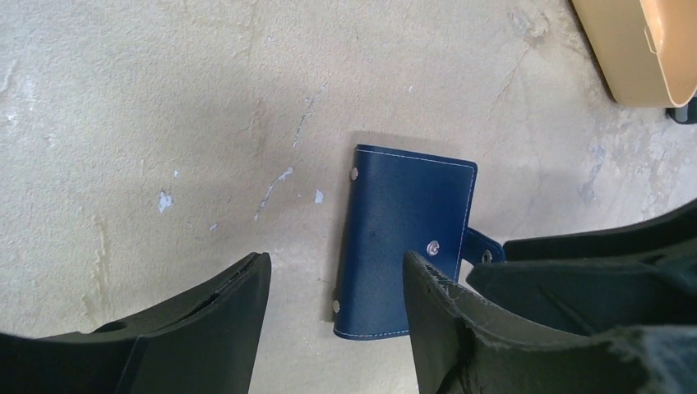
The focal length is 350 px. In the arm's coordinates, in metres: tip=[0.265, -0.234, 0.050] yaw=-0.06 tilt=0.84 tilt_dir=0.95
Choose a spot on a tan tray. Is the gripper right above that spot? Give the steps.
Tan tray: at (639, 30)
Going straight down, the gripper lands at: (299, 238)
Error right in the picture ≈ 0.231 m
Error up in the picture ≈ 0.128 m
Picture right, in the arm's axes = (cos(yaw), sin(yaw)) = (cos(-0.06), sin(-0.06)) = (0.998, -0.060)
Picture up, in the arm's axes = (-sin(yaw), cos(yaw)) = (0.060, 0.998)
Move = error right × picture right + error up × picture up = 0.231 × (0.998, -0.060) + 0.128 × (0.060, 0.998) = (0.238, 0.114) m
Goal = tip + move = (0.265, -0.234) + (0.238, 0.114) = (0.503, -0.120) m
Distance to move = √(0.238² + 0.114²) = 0.264 m
Lined up (within 0.02 m)? 0.264 ≥ 0.02, so no
